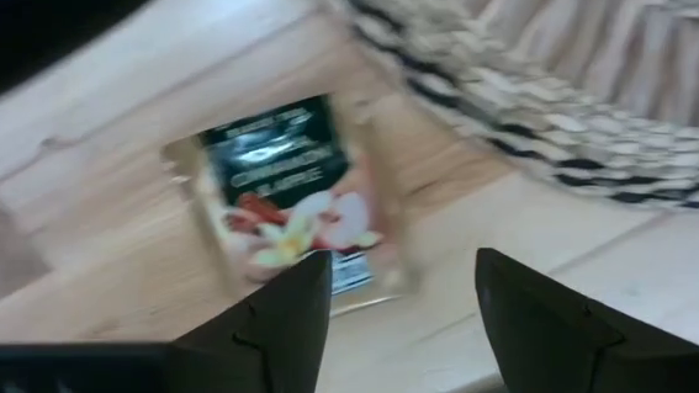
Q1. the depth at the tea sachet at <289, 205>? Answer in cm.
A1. 13.7 cm

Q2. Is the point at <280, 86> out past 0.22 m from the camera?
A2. no

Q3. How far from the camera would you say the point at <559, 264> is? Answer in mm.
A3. 148 mm

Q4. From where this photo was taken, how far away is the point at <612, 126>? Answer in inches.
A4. 5.2 in

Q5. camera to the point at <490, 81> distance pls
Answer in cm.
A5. 12.8 cm

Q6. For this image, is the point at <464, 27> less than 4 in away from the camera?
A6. no

